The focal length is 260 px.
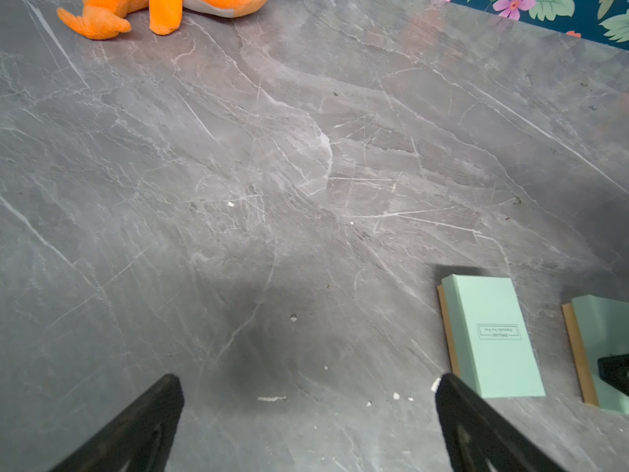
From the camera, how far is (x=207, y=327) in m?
0.188

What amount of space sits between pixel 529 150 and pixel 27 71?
0.526m

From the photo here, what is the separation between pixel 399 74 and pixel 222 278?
1.001 ft

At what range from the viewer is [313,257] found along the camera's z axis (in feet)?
0.722

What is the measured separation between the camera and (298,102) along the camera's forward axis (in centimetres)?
28.3

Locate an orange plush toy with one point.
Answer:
(153, 12)

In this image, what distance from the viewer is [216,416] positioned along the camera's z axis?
0.169m

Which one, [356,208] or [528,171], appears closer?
[356,208]

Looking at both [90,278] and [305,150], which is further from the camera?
[305,150]

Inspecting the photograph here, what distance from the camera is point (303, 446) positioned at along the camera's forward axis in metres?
0.171

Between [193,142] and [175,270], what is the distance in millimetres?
114

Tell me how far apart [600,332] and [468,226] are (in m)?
0.120

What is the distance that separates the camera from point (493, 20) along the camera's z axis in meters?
0.419

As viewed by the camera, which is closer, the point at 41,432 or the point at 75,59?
the point at 41,432

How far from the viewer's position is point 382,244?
235 millimetres

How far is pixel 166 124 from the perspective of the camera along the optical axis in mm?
247

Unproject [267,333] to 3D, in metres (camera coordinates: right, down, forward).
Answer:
(-0.034, 0.066, 0.193)

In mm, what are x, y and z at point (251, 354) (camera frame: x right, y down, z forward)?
(-45, 78, 186)
